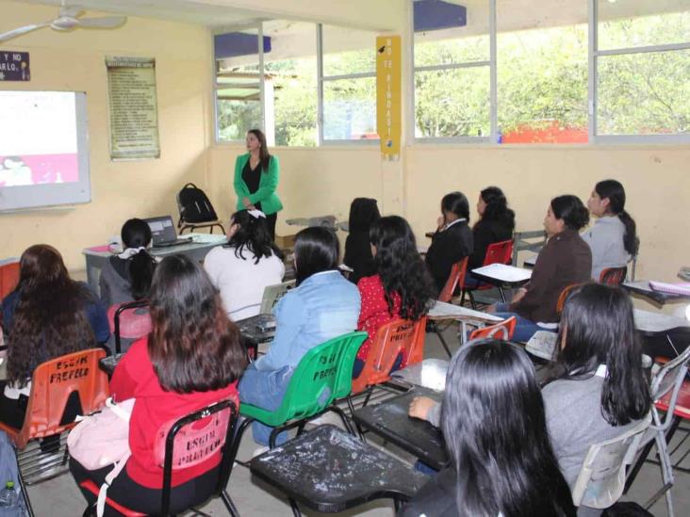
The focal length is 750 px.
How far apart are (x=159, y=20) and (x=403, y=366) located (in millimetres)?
6522

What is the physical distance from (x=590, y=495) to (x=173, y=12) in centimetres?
741

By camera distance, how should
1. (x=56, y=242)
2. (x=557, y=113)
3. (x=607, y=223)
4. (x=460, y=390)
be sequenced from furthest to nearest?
1. (x=56, y=242)
2. (x=557, y=113)
3. (x=607, y=223)
4. (x=460, y=390)

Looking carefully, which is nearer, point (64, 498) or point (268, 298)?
point (64, 498)

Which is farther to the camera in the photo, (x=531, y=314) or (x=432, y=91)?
(x=432, y=91)

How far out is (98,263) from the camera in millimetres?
5395

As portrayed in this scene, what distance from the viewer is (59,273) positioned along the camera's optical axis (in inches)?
120

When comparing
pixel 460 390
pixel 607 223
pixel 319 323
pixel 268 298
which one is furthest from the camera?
pixel 607 223

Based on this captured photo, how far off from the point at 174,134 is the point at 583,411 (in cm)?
763

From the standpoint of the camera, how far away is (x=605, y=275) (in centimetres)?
423

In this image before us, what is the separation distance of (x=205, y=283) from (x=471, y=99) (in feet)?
16.6

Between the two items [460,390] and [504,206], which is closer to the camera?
[460,390]

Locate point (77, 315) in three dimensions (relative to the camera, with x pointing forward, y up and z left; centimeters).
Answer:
(300, -23, 107)

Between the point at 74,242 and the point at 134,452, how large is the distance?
6336 mm

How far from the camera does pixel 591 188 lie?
20.0 feet

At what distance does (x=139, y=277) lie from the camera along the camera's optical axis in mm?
4035

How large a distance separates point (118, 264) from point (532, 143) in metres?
3.83

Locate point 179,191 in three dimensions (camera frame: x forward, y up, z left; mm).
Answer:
(8586, 766, 1894)

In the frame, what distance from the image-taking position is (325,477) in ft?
5.78

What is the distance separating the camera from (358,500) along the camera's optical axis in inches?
66.4

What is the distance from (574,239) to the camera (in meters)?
3.93

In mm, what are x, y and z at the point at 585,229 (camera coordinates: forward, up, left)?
(6160, 240, -1979)

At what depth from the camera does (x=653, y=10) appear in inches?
224
